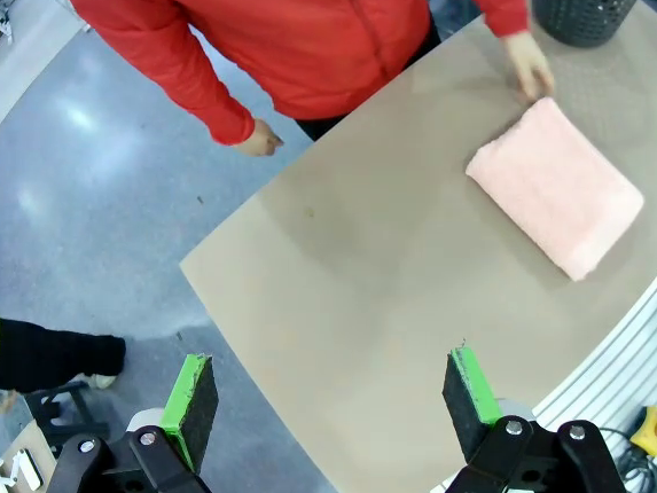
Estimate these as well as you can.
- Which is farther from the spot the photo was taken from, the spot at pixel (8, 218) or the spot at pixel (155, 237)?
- the spot at pixel (8, 218)
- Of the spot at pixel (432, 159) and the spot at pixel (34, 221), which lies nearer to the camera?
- the spot at pixel (432, 159)
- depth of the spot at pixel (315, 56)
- 63 cm
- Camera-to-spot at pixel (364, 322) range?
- 67 cm
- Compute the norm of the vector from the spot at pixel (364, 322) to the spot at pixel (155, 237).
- 150 cm
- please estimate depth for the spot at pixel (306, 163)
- 76 cm
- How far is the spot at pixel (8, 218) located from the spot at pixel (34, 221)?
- 36 cm
